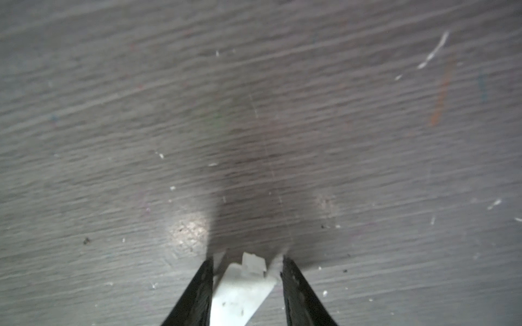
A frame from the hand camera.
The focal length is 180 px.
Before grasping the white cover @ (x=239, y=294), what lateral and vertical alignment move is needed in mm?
Left: 4mm, then down: 13mm

